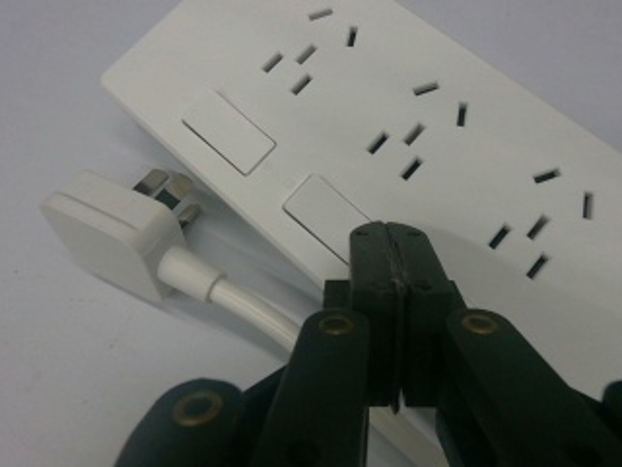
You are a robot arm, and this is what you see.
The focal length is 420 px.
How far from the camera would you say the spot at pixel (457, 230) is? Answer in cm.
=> 11.4 cm
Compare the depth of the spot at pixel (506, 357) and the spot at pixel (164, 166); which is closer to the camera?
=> the spot at pixel (506, 357)
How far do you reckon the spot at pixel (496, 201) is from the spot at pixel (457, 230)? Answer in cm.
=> 1.4 cm
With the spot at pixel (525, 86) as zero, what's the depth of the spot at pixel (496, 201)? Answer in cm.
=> -3.4 cm
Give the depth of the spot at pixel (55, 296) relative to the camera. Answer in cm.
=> 15.4 cm
